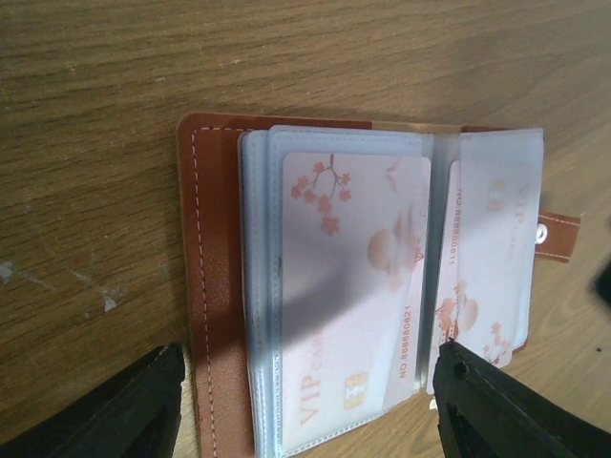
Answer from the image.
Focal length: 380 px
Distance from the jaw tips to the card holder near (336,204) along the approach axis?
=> 2.6 cm
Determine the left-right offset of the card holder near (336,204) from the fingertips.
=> right by 0.8 cm
